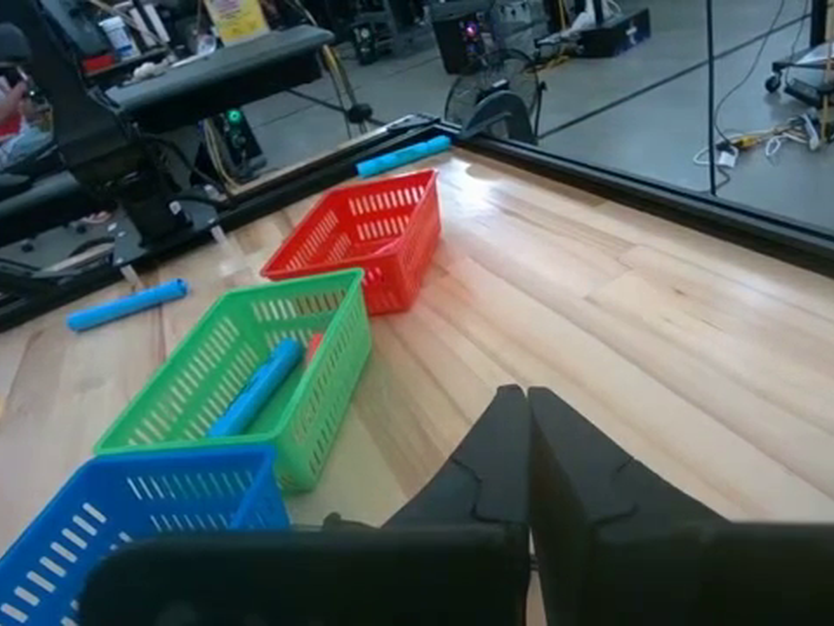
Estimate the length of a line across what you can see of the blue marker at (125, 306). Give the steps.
Physical span ≈ 12.4 cm
Edge pixels: (68, 325), (187, 286)
Span in the image = sqrt((187 - 68)^2 + (325 - 286)^2) = 125 px
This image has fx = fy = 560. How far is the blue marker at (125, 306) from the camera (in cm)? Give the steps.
Depth = focal length * physical span / span in the image = 560 * 12.4 / 125 = 55.6 cm
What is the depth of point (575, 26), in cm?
473.3
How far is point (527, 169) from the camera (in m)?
0.602
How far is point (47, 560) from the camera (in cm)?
25.3
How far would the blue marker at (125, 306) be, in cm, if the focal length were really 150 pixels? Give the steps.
Depth = focal length * physical span / span in the image = 150 * 12.4 / 125 = 14.9 cm
